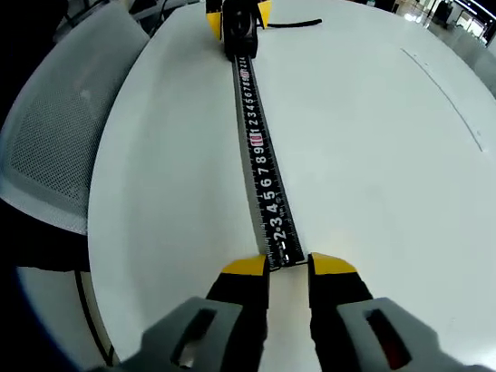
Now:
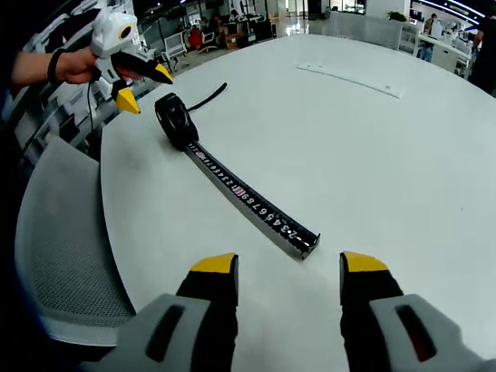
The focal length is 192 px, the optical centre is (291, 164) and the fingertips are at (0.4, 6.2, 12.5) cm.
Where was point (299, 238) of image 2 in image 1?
[284, 245]
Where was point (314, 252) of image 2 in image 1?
[286, 268]
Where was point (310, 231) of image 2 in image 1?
[300, 247]
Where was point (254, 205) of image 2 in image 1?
[261, 168]
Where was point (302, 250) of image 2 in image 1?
[274, 264]
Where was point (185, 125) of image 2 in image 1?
[246, 35]
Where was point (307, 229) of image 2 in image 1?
[299, 241]
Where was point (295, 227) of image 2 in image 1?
[288, 228]
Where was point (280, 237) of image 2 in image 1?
[262, 229]
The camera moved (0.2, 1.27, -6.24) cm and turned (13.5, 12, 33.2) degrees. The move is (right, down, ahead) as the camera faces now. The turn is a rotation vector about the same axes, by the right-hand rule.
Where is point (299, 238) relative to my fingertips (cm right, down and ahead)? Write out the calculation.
Same point in image 1: (284, 245)
Lens distortion: small
Without the rotation = (284, 245) rotated by (-13.5, -12, -33.2) degrees = (308, 304)
Shift in y = 304 − 238 = 66 px
Pixels from centre = 304 − 164 = 140 px
Depth = (focal length × move down − pixels from centre × move ahead) ÷ shift = (192 × 1.27 − 140 × (-6.24)) ÷ 66 = (243.84 − (-873.6)) ÷ 66 = 1117.44 ÷ 66 = 16.9 cm
Right of the camera ≈ 0.8 cm
Down from the camera ≈ 6.8 cm
From the fingertips = (right, down, depth) − fingertips = (0.8, 6.8, 16.9) − (0.4, 6.2, 12.5) = (0.4, 0.6, 4.4) cm
Between the fingers? no
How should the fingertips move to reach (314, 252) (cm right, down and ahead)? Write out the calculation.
Same point in image 1: (286, 268)
Lens distortion: large, but it mostly cancels out here
Without the rotation = (286, 268) rotated by (-13.5, -12, -33.2) degrees = (326, 327)
Shift in y = 327 − 252 = 75 px
Pixels from centre = 327 − 164 = 163 px
Depth = (focal length × move down − pixels from centre × move ahead) ÷ shift = (192 × 1.27 − 163 × (-6.24)) ÷ 75 = (243.84 − (-1017.12)) ÷ 75 = 1260.96 ÷ 75 = 16.8 cm
Right of the camera ≈ 2.1 cm
Down from the camera ≈ 8.3 cm
From the fingertips = (right, down, depth) − fingertips = (2.1, 8.3, 16.8) − (0.4, 6.2, 12.5) = (1.7, 2.1, 4.3) cm
Between the fingers? no
